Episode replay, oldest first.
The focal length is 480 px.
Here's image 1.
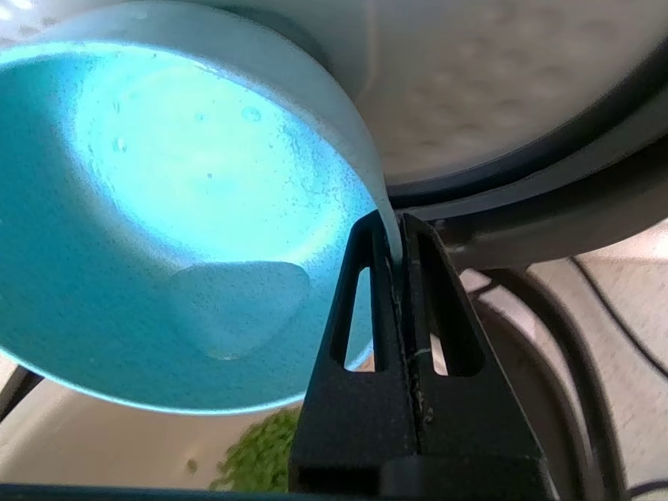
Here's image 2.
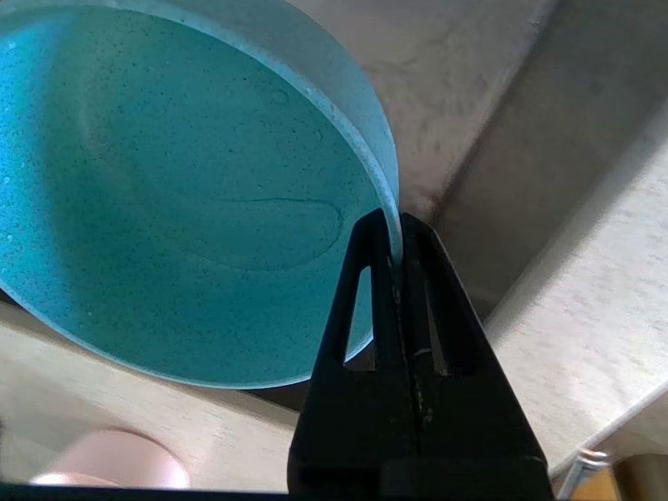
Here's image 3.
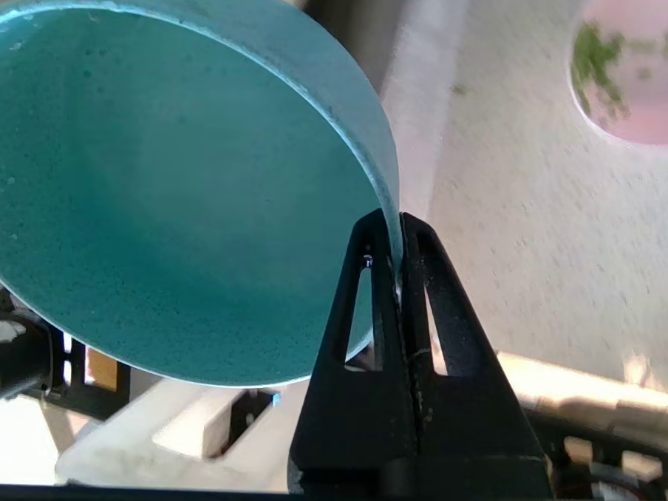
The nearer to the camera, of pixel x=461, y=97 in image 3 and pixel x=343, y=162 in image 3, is pixel x=343, y=162 in image 3.
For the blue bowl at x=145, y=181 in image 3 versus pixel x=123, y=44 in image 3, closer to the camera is pixel x=123, y=44 in image 3.
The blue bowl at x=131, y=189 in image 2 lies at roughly 6.5 in from the camera.
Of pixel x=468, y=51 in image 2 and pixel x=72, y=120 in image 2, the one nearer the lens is pixel x=72, y=120 in image 2.
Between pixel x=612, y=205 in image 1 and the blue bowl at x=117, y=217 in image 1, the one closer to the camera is pixel x=612, y=205 in image 1.
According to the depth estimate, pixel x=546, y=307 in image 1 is 9.1 in from the camera.
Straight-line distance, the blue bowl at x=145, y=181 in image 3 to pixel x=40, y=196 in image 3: 1.3 in.
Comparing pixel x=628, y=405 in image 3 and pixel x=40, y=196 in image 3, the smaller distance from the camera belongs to pixel x=40, y=196 in image 3.
